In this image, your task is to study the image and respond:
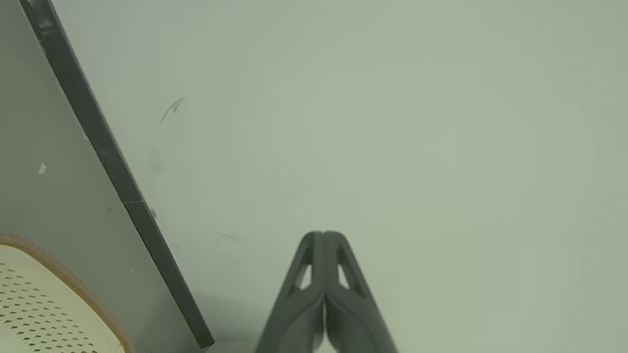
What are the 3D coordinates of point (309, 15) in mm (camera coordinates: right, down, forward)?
(-4, -211, 478)

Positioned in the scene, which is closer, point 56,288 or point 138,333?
point 56,288

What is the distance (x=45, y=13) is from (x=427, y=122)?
22.61 inches

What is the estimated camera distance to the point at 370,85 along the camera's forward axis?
1.668 feet

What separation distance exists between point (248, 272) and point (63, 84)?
450 mm

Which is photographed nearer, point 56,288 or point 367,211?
point 56,288

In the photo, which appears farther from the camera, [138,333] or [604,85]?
[138,333]

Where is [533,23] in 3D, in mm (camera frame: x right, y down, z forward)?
(271, -190, 433)

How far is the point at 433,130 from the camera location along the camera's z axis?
1.716 feet

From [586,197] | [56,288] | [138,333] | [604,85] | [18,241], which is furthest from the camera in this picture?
[138,333]

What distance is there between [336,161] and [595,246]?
450 millimetres

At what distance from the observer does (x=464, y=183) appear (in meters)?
0.553

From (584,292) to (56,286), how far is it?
0.801m

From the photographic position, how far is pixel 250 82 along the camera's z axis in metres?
0.534

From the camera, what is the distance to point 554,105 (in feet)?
1.549

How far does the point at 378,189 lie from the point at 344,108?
0.473ft

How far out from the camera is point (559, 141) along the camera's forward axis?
0.492 m

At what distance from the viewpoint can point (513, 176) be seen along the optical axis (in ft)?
1.744

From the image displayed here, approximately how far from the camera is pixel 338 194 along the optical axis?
0.599 meters

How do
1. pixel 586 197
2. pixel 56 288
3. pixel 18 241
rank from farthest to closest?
pixel 586 197 > pixel 56 288 > pixel 18 241

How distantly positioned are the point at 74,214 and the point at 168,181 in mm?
150

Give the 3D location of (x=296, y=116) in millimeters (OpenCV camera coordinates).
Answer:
(-24, -90, 546)

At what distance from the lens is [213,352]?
26.66 inches
